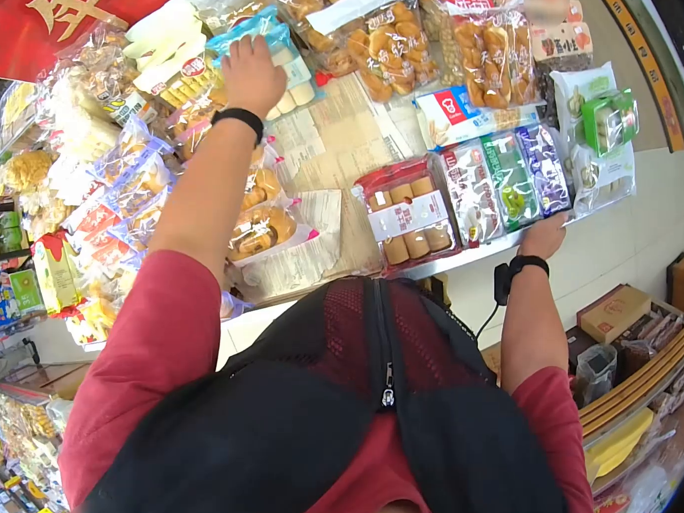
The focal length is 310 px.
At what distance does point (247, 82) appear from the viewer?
361 millimetres

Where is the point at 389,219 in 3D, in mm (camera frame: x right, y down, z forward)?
(80, -59, 499)

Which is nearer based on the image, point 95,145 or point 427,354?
point 427,354

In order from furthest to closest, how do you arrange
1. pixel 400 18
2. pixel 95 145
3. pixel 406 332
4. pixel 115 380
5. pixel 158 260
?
pixel 95 145 → pixel 400 18 → pixel 406 332 → pixel 158 260 → pixel 115 380

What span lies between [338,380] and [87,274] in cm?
69.8

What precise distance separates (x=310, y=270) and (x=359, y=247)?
11.0cm

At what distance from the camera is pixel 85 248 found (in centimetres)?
54.7

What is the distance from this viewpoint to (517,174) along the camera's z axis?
18.35 inches

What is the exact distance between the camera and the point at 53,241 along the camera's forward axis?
0.523m

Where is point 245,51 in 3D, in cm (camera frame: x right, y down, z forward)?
(-12.8, -31.1, 37.0)

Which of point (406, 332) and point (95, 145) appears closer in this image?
point (406, 332)

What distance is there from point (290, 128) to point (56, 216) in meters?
0.645

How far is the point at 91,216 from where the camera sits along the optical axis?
1.695 feet

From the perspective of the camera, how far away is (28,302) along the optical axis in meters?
1.100

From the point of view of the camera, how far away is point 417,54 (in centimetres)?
42.8

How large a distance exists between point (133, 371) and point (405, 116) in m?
0.567

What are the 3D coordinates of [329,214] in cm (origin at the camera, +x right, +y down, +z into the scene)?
(-2.3, -7.9, 58.2)

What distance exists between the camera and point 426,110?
478 millimetres

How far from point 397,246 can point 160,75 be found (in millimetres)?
543

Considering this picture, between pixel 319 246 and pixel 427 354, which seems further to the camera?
pixel 319 246

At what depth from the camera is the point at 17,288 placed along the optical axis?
102.2 centimetres

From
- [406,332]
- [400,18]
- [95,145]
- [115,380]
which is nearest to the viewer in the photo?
[115,380]

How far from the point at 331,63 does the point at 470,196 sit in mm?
334
